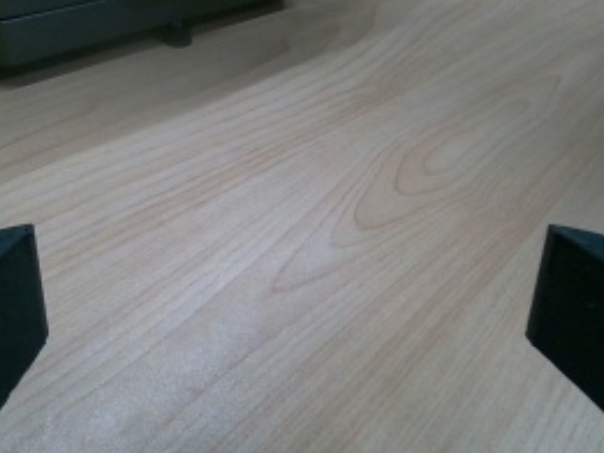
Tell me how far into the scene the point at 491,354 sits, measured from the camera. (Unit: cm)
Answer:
Its depth is about 18.6 centimetres.
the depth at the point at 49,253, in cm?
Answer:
About 18.5 centimetres.
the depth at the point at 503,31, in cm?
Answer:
44.8 centimetres or so.
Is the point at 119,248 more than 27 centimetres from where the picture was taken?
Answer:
nope
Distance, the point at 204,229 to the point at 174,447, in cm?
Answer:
Around 9.1 centimetres, point to point.
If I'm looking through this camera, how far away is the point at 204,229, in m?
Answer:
Estimated at 0.208 metres.
